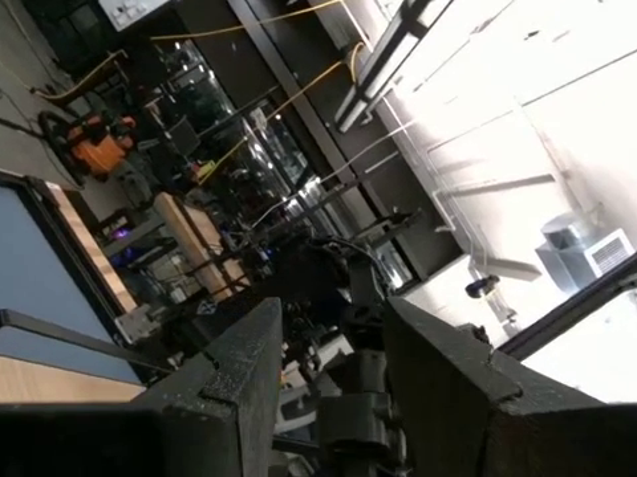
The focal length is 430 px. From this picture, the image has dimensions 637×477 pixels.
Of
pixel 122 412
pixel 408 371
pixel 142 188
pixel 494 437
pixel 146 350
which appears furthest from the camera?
pixel 142 188

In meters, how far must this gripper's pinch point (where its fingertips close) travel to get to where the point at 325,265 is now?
0.566

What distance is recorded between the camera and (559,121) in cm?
297.5

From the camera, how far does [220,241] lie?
2.502 metres

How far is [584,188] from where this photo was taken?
311.7cm

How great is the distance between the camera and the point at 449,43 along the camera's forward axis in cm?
342.7

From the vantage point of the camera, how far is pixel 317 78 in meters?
4.217

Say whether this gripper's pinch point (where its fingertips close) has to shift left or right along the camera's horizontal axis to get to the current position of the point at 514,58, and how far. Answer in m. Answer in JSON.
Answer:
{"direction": "right", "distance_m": 1.317}

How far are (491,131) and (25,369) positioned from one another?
3.812m

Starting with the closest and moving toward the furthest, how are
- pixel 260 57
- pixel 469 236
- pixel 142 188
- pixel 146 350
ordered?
pixel 146 350 → pixel 142 188 → pixel 260 57 → pixel 469 236

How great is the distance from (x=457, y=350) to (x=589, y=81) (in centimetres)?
311.7

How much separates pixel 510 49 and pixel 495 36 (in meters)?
0.141

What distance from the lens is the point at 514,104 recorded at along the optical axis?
10.446ft

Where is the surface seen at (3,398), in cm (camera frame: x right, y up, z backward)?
(-18.6, -9.4, -24.0)

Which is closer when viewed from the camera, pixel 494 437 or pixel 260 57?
pixel 494 437

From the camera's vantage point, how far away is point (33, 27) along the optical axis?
3791mm

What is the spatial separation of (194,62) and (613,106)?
124.23 inches

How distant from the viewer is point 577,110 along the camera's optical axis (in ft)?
9.161

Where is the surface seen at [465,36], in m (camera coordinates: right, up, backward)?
(1.074, 1.488, -3.226)

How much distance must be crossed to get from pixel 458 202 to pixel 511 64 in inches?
70.66

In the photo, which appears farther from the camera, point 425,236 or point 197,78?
point 425,236

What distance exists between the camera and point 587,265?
3093 millimetres

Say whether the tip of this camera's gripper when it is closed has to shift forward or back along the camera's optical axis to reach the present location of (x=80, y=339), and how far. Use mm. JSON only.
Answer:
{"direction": "forward", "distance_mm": 184}

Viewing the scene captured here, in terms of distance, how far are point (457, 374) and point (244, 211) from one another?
12.590 ft

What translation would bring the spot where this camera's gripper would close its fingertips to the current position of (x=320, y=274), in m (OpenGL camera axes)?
(-0.002, -0.037, -0.566)

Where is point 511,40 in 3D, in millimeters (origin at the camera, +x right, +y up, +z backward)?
(1275, 1314, -2919)

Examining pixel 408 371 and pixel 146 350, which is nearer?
pixel 408 371
